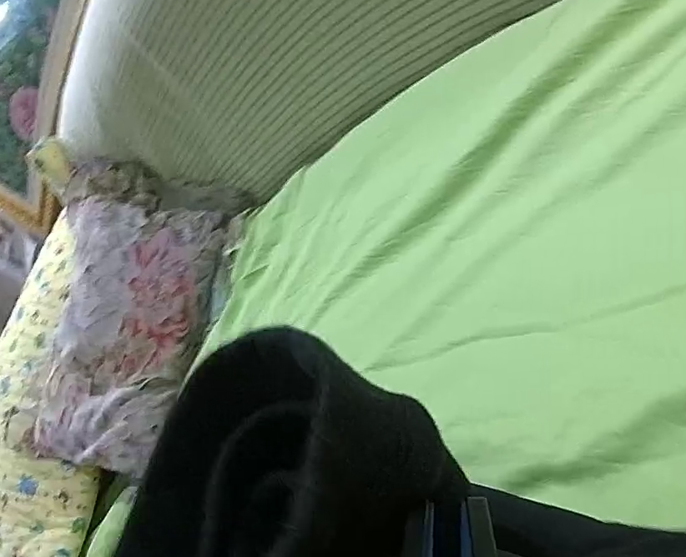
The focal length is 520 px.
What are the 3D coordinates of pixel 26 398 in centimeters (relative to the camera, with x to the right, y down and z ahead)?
(-46.4, 14.2, 62.4)

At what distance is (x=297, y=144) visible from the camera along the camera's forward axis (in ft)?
1.766

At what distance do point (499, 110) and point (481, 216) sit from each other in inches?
2.84

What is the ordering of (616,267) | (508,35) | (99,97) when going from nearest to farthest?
(616,267)
(508,35)
(99,97)

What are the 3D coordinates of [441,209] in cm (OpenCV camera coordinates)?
(6.1, -4.5, 32.3)

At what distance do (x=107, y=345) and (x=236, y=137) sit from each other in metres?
0.291

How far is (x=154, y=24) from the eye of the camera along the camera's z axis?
1.427 feet

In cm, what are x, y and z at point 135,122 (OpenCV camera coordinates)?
(-25.2, -19.3, 56.3)

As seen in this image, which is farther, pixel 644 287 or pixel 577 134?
pixel 577 134

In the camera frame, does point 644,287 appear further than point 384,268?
No

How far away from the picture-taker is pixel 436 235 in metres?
0.319

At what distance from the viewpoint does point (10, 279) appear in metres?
1.775

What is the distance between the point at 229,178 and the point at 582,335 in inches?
20.22

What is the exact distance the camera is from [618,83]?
0.240 metres

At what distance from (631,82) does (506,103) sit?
0.264 ft

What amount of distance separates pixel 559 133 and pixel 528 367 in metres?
0.139

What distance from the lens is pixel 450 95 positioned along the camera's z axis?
355 millimetres

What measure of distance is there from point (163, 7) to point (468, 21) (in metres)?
0.275

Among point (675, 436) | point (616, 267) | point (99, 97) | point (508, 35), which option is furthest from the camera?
point (99, 97)

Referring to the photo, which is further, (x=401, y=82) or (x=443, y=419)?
(x=401, y=82)

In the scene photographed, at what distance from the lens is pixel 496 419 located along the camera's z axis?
21.0cm

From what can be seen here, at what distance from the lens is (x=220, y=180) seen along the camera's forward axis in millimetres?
631

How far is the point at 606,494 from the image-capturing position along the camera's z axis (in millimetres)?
149
